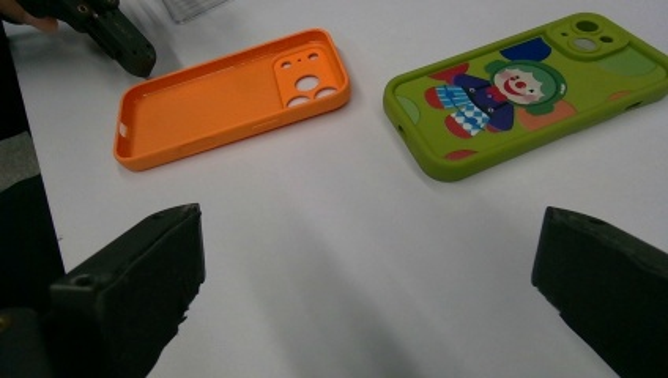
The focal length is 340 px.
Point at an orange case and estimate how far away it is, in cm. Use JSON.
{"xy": [270, 85], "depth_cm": 23.6}
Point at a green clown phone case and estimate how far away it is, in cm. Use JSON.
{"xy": [482, 106], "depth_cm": 18.8}
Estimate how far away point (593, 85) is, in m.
0.185
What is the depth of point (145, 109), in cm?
24.4
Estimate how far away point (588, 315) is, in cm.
7.1
